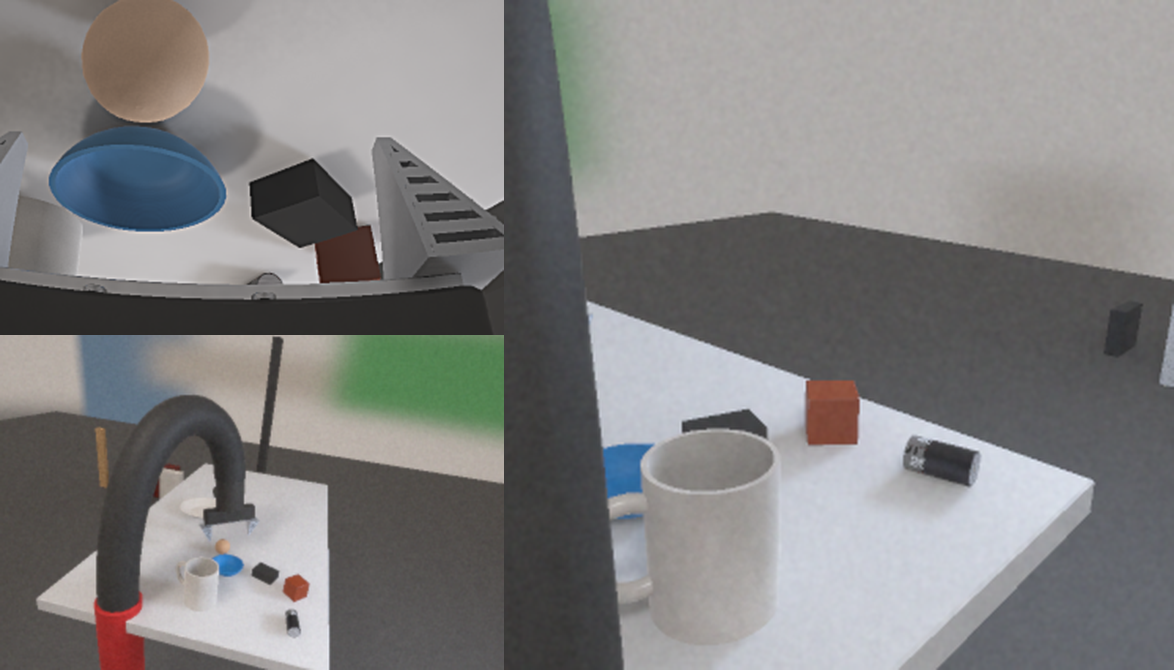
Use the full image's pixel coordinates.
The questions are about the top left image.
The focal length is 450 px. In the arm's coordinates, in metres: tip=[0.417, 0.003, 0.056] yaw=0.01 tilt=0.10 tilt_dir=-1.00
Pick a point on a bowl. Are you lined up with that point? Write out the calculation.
Bowl: at (138, 181)
Going straight down, the gripper lands at: (194, 96)
Gap right in the picture ≈ -0.035 m
Gap up in the picture ≈ -0.095 m
Picture right, in the arm's axes = (cos(yaw), sin(yaw)) = (cos(0.01), sin(0.01)) = (1.000, 0.010)
Picture up, in the arm's axes = (-sin(yaw), cos(yaw)) = (-0.010, 1.000)
Move = gap right * picture right + gap up * picture up = -0.035 * (1.000, 0.010) + (-0.095) * (-0.010, 1.000) = (-0.034, -0.095) m
New position = tip + move = (0.417, 0.003) + (-0.034, -0.095) = (0.383, -0.092) m
Distance to move = sqrt((-0.034)^2 + (-0.095)^2) = 0.101 m
Lined up (within 0.02 m)? 0.101 >= 0.02, so no
